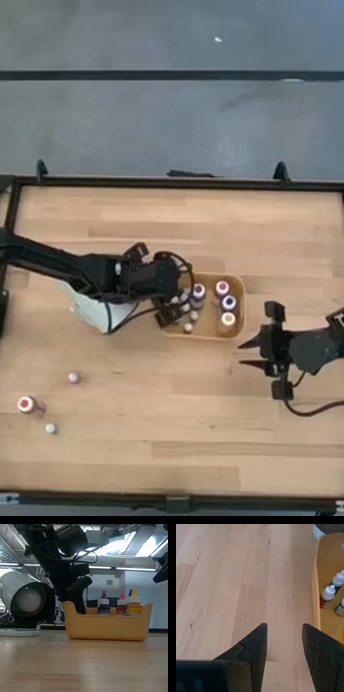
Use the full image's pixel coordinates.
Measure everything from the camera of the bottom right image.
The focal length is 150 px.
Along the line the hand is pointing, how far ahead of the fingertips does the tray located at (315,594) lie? ~0.106 metres
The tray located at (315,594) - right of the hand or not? yes
